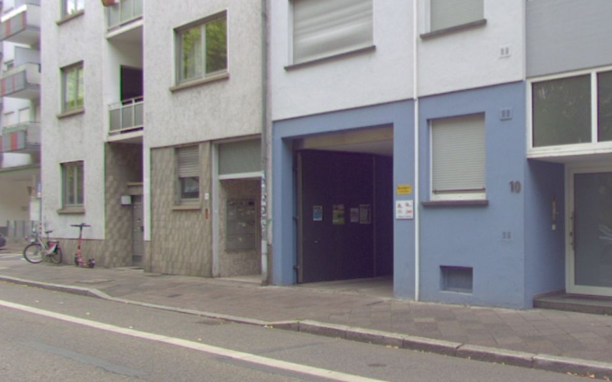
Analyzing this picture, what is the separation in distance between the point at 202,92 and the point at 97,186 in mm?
5967

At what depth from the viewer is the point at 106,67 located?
68.6 ft

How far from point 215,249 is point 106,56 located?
7.48 meters

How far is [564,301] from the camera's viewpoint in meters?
10.1

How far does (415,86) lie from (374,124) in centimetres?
115

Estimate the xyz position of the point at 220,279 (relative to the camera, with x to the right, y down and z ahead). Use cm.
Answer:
(-190, 198, 1646)

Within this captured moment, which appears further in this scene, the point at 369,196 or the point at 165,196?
the point at 165,196

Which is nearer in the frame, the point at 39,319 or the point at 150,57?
the point at 39,319

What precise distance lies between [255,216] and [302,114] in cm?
398

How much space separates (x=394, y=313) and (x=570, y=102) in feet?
14.0

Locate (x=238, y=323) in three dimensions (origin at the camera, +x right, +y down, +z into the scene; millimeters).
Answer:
(-1024, 2037, 11244)

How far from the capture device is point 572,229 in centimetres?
1043

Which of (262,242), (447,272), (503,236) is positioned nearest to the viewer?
(503,236)

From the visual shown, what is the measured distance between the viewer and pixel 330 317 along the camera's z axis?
1061 centimetres

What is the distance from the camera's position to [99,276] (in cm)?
1900

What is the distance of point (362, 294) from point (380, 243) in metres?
3.52

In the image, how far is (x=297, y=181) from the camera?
14982mm

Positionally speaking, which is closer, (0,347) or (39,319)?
(0,347)

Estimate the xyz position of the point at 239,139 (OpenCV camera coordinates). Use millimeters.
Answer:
(-1392, -1089, 15714)

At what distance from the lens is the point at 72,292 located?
16190mm

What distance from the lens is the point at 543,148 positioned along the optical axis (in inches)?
382

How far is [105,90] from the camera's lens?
2087 centimetres

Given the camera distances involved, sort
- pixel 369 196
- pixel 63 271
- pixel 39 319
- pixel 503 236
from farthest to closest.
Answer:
1. pixel 63 271
2. pixel 369 196
3. pixel 39 319
4. pixel 503 236
